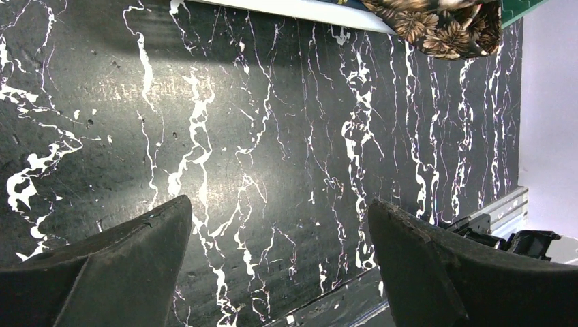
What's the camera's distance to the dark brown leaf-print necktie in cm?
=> 23.7
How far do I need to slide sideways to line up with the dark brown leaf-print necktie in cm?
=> right: 14.0
